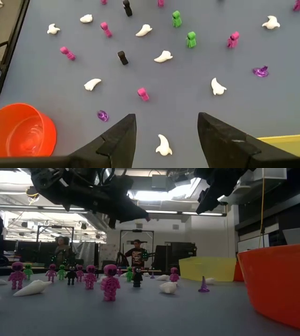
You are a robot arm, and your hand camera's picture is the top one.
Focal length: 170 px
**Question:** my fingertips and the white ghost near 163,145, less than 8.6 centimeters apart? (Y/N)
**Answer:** N

